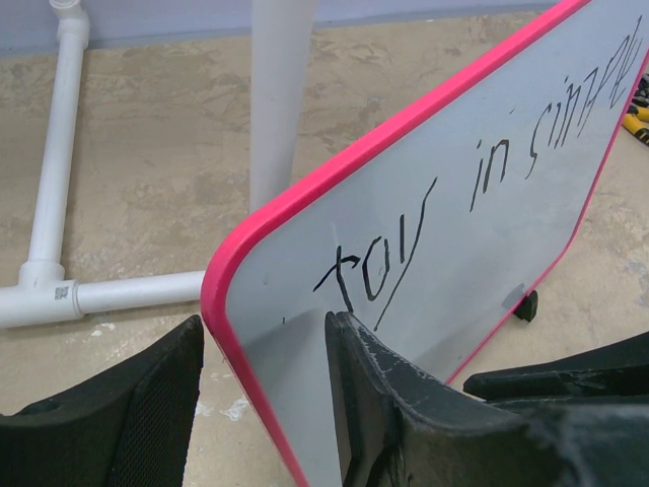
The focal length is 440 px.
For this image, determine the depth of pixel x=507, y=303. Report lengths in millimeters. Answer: 381 mm.
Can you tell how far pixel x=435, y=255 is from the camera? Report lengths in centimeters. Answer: 21.5 cm.
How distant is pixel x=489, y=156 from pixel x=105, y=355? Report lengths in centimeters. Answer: 32.7 cm.
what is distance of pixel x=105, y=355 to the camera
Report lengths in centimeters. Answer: 35.3 cm.
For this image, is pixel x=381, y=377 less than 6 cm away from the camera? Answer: No.
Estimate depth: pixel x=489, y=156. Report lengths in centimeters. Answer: 20.4 cm.
